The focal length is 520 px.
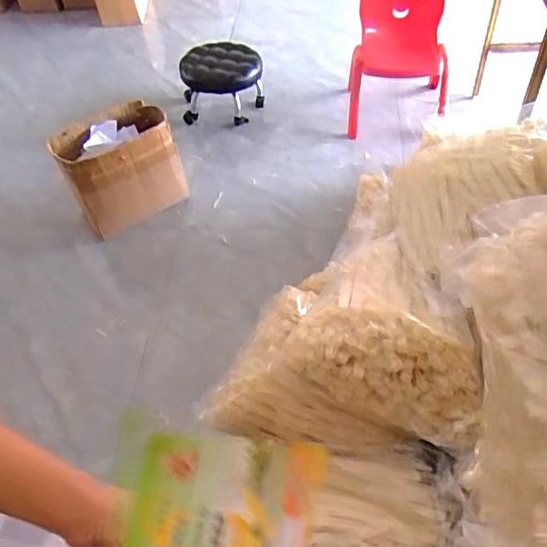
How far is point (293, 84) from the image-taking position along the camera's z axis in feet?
7.39

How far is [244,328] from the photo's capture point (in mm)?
1464

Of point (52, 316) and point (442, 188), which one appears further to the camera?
point (52, 316)

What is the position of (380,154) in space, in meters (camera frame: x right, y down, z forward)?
(0.371, -0.411, 1.801)

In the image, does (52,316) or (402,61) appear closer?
(52,316)

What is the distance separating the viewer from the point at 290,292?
1051mm

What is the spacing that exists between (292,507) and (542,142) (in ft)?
3.06

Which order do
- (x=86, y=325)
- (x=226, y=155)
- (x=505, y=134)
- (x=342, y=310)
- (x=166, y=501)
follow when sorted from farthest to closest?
(x=226, y=155)
(x=86, y=325)
(x=505, y=134)
(x=342, y=310)
(x=166, y=501)

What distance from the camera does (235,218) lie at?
181.4 centimetres

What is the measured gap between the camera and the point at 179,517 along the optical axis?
0.38 metres

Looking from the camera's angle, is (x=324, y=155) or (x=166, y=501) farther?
(x=324, y=155)

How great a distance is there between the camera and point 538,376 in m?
0.48

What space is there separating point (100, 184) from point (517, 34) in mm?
1456

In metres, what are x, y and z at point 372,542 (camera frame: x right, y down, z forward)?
(0.154, 0.418, 0.792)

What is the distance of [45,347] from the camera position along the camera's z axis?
4.899 ft

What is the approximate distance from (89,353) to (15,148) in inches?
41.27

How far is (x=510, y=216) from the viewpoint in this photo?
530 mm

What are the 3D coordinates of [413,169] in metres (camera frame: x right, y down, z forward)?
(0.316, -0.234, 1.167)

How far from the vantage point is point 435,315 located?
946 millimetres

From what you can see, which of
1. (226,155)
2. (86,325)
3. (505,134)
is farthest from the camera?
(226,155)

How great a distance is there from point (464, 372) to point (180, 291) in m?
0.98

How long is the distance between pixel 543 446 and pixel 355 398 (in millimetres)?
427

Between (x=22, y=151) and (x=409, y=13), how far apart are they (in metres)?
1.54
